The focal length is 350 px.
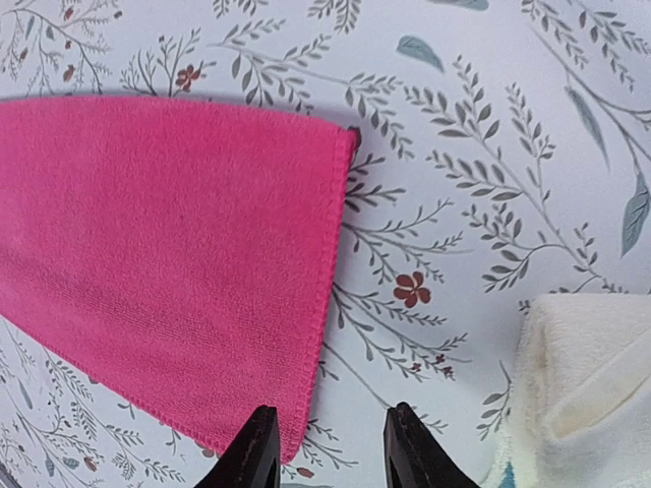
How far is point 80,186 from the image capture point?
0.149 metres

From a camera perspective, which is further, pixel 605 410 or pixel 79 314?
pixel 79 314

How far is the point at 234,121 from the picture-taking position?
13.4 centimetres

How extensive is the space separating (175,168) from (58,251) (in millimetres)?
92

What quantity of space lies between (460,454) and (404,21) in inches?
7.69

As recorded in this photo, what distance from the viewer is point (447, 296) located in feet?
0.427

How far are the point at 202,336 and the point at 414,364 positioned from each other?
90 millimetres

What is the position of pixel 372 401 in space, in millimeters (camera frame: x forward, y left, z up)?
(136, -19, -67)

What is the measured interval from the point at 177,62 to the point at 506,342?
0.643 ft

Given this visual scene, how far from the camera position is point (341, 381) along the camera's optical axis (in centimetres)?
13.8

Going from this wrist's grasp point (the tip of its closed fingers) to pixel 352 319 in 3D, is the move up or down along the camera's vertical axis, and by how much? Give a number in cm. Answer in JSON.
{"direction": "up", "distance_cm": 2.1}

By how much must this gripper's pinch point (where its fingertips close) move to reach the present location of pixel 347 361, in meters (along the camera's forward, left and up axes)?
(0.043, -0.007, 0.003)

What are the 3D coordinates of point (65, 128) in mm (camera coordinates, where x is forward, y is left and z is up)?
(149, 147, 64)

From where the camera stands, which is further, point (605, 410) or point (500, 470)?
point (500, 470)

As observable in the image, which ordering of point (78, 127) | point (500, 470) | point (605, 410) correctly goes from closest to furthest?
point (605, 410), point (500, 470), point (78, 127)

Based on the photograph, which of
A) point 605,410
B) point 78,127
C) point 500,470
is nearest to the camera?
point 605,410

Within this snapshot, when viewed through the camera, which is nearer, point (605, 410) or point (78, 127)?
point (605, 410)

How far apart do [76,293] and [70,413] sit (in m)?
0.092

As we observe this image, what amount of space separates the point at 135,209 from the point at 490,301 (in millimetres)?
160

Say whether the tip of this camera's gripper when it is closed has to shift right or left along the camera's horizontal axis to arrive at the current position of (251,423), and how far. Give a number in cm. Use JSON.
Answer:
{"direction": "left", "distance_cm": 2.1}

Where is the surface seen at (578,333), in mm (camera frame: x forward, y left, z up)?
(104, -95, -35)

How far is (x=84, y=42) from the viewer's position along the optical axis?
152mm

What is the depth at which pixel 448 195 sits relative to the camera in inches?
5.06

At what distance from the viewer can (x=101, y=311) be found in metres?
0.149

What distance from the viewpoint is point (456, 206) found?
12.8 cm

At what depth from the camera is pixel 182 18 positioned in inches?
5.57

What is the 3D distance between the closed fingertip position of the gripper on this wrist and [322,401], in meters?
0.049
